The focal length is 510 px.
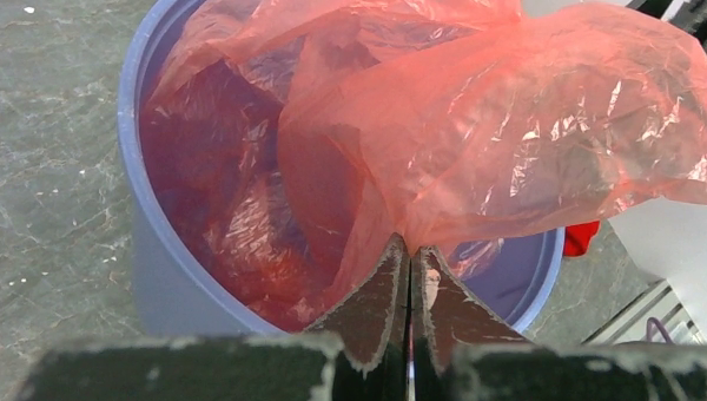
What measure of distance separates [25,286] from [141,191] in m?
0.283

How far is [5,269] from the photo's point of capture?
0.419 m

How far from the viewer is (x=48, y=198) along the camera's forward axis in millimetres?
451

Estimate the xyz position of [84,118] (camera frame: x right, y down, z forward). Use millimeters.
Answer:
(-242, -75, 492)

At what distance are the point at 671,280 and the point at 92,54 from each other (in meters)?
0.815

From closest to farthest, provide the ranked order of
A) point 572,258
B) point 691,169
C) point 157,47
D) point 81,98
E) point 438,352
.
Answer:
point 438,352 → point 691,169 → point 157,47 → point 81,98 → point 572,258

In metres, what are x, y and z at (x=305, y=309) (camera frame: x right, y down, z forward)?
(-0.020, 0.049, 0.235)

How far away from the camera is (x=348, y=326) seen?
0.084 m

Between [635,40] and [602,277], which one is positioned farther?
[602,277]

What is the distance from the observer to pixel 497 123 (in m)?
0.127

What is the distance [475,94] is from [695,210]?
2.316 ft

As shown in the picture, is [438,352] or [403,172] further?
[403,172]

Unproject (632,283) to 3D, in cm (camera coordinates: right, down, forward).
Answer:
(41.0, 12.3, 70.8)

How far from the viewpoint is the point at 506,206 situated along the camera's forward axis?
12.2cm

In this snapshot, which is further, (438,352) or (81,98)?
(81,98)

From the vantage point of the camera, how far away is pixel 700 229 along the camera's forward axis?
2.206ft

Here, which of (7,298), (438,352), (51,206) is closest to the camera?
(438,352)

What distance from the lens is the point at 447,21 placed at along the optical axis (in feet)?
0.535

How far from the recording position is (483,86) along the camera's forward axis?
0.132 m

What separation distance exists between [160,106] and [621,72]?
7.65 inches

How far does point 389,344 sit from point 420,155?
0.215ft

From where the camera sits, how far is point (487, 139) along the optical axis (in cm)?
12.7

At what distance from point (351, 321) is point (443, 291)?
0.069 ft
